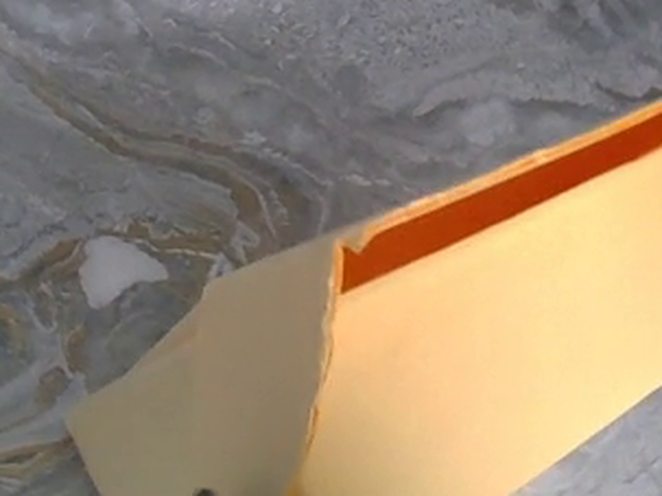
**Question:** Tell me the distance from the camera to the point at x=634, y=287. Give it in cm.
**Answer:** 14.5 cm

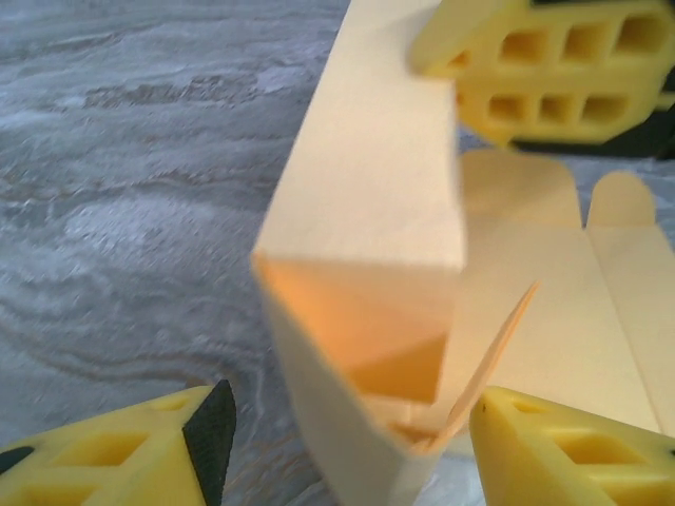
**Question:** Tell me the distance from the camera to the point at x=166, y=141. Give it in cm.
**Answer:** 25.3 cm

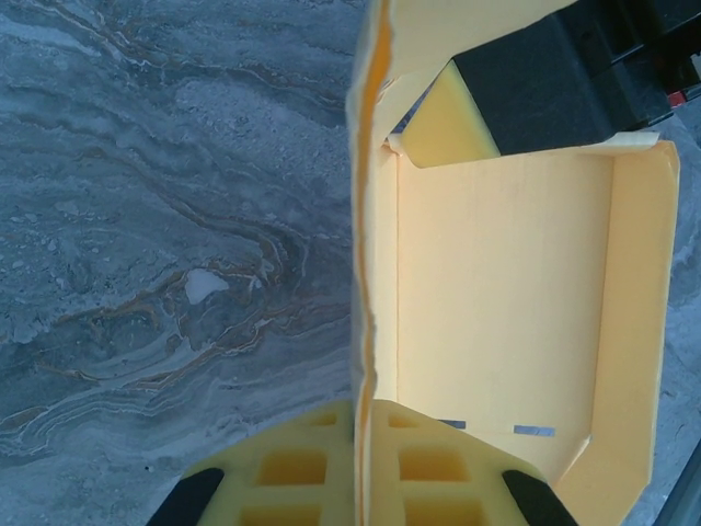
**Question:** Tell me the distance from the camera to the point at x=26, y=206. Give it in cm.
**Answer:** 20.6 cm

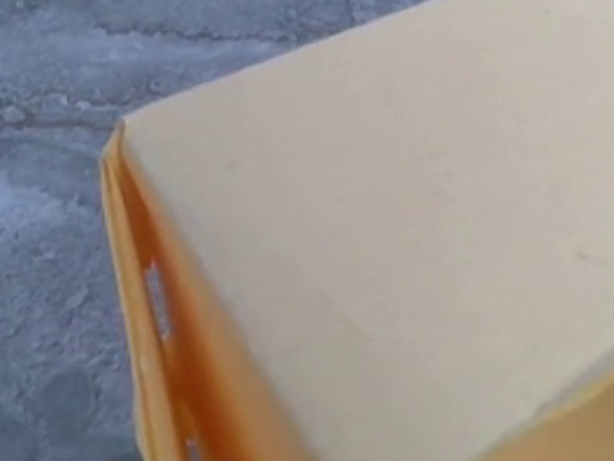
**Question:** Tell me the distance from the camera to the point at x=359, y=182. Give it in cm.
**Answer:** 7.8 cm

